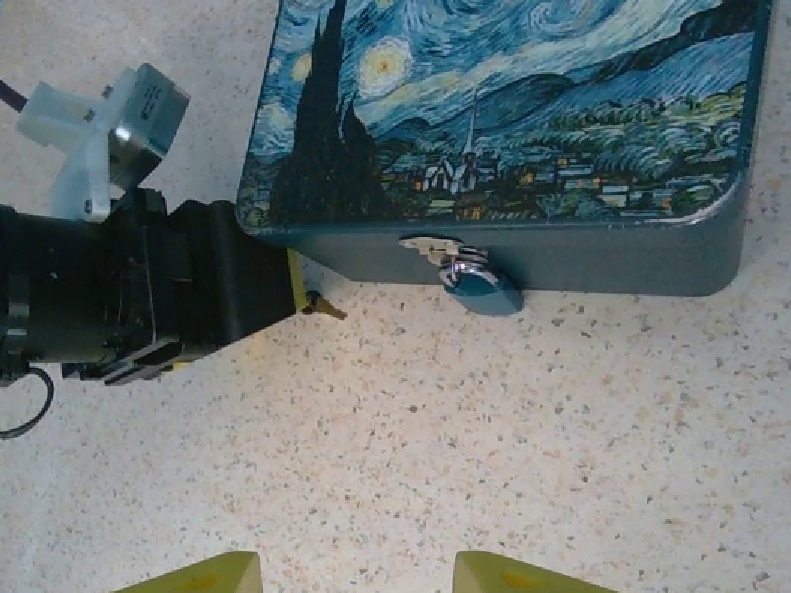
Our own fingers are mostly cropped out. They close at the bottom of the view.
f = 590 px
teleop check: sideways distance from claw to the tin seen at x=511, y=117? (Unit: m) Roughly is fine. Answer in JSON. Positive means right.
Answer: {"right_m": 0.05}
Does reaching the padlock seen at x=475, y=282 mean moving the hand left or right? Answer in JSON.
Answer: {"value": "right"}
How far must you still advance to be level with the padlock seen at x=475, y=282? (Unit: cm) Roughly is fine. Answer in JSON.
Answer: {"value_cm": 14}
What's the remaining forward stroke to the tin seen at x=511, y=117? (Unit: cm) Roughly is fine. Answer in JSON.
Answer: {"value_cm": 12}
